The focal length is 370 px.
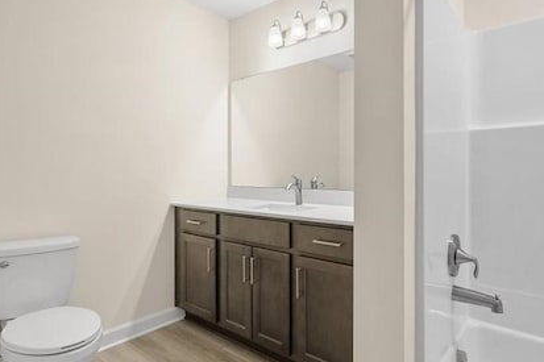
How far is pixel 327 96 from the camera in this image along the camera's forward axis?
8.46ft

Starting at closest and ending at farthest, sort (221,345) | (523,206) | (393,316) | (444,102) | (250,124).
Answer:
(393,316), (444,102), (523,206), (221,345), (250,124)

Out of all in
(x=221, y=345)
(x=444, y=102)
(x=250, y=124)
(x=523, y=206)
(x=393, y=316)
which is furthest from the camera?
(x=250, y=124)

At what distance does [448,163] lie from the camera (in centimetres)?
148

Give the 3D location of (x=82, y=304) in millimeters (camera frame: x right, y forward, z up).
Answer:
(-1135, 2294, -738)

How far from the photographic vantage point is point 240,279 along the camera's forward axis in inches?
91.3

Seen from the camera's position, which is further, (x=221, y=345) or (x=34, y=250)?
(x=221, y=345)

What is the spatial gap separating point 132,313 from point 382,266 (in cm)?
197

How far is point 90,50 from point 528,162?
2.47 m

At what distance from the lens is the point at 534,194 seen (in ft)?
5.55

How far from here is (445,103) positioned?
143 centimetres

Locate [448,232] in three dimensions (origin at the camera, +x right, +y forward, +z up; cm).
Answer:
(69, 145, -20)

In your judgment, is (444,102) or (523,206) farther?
(523,206)

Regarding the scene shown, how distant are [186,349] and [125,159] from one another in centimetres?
126

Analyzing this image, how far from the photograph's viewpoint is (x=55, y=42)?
213 cm

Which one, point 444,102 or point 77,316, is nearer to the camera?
point 444,102

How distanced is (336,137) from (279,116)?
21.1 inches

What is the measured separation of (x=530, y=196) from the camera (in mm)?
1704

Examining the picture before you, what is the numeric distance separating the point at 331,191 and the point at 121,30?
1.74 meters

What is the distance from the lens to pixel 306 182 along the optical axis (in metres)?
2.70

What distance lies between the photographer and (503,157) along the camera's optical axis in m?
1.77

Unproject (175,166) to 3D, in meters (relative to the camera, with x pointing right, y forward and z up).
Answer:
(-0.71, 2.78, 0.11)

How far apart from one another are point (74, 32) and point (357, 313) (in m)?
2.18
